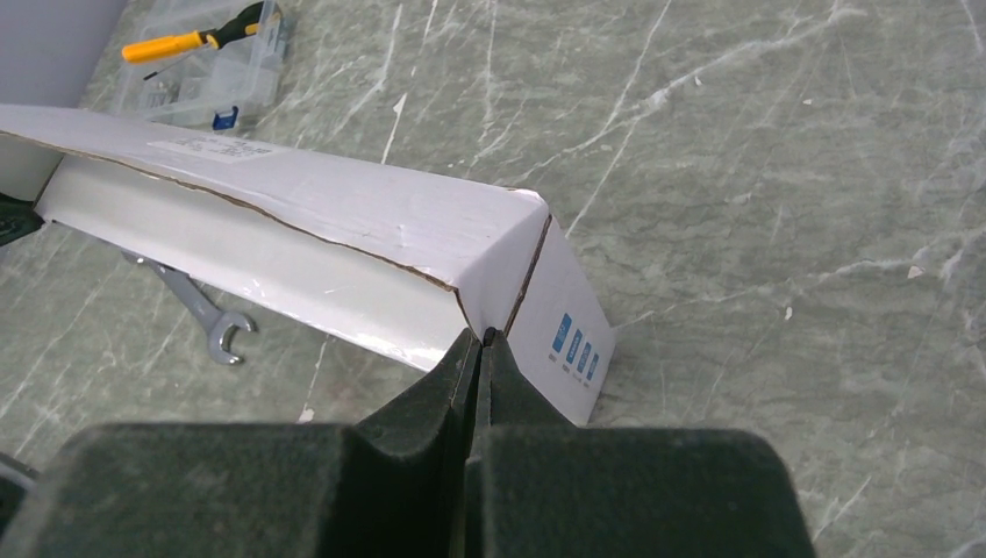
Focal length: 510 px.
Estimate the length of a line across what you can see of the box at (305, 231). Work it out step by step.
Actual size ≈ 6.5 cm
Edges: (278, 310), (332, 155)
Apparent size = √((332 - 278)² + (310 - 155)²) = 164 px
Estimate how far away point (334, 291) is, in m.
0.175
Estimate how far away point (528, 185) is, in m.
0.405
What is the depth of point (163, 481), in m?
0.031
